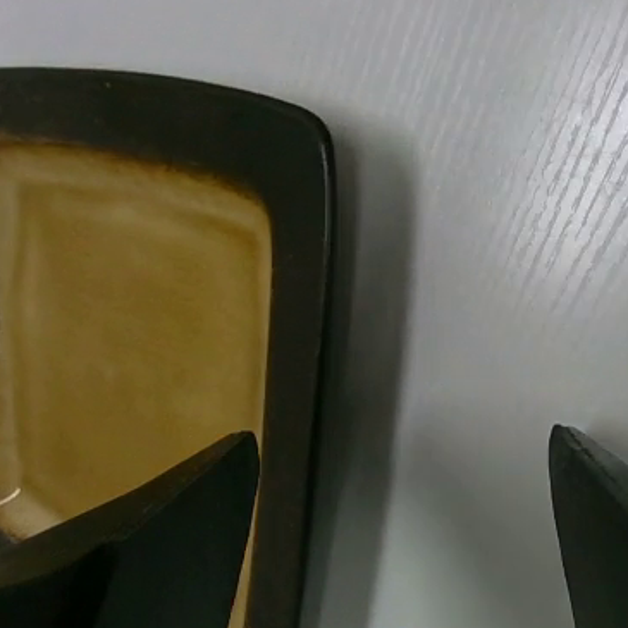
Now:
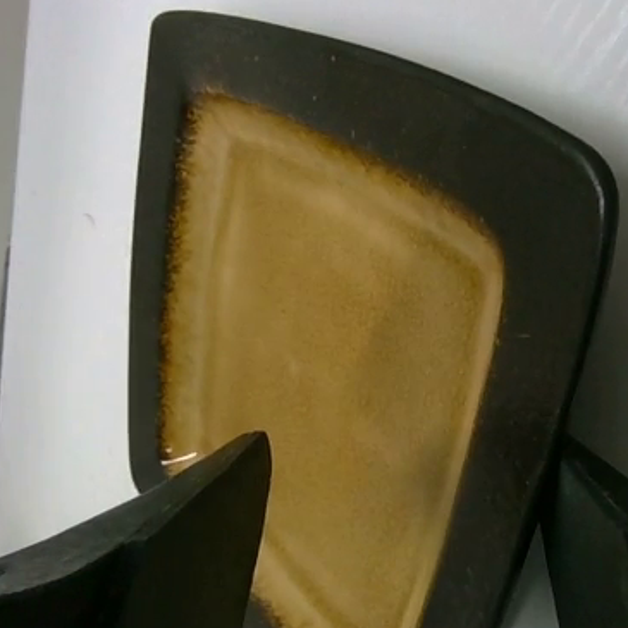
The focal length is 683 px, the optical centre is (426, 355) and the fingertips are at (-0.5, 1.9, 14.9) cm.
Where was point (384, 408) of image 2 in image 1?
[196, 376]
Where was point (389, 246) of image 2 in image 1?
[179, 237]
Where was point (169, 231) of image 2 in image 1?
out of view
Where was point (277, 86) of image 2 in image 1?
[59, 119]
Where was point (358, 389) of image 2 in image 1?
[172, 369]
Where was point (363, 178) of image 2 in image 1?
[148, 183]
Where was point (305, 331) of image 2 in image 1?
[115, 335]
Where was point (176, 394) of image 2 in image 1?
out of view
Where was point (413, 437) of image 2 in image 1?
[225, 390]
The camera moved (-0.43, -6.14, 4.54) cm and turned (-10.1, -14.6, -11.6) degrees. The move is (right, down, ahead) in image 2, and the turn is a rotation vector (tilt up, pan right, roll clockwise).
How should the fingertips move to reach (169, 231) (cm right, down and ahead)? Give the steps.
Same point in image 1: out of view, so can't triangulate
Depth by eye ≈ 22.9 cm
Right of the camera = (x − centre x) × depth / focal length = (169 − 426) × 22.9 / 683 = -8.6 cm
Down from the camera = (y − centre y) × depth / focal length = (231 − 355) × 22.9 / 683 = -4.2 cm
Offset = (right, down, depth) − fingertips = (-8.6, -4.2, 22.9) − (-0.5, 1.9, 14.9) = (-8.1, -6.1, 8.0) cm
Between the fingers? no
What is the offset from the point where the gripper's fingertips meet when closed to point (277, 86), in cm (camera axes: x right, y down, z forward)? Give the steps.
Same point in image 1: (59, 119)
Lens distortion: small
Without the rotation = (59, 119) rotated by (10.1, 14.6, 11.6) degrees = (303, -50)
Shift in y = -50 − 86 = -136 px
Pixels from centre = -50 − 355 = -405 px
Depth = (focal length × move down − pixels from centre × move ahead) / shift = (683 × (-6.14) − (-405) × 4.54) / (-136) = (-4193.62 − (-1838.7)) / (-136) = -2354.92 / (-136) = 17.3 cm
Right of the camera = (x − centre x) × depth / focal length = (277 − 426) × 17.3 / 683 = -3.8 cm
Down from the camera = (y − centre y) × depth / focal length = (86 − 355) × 17.3 / 683 = -6.8 cm
Offset = (right, down, depth) − fingertips = (-3.8, -6.8, 17.3) − (-0.5, 1.9, 14.9) = (-3.3, -8.7, 2.4) cm
Between the fingers? no
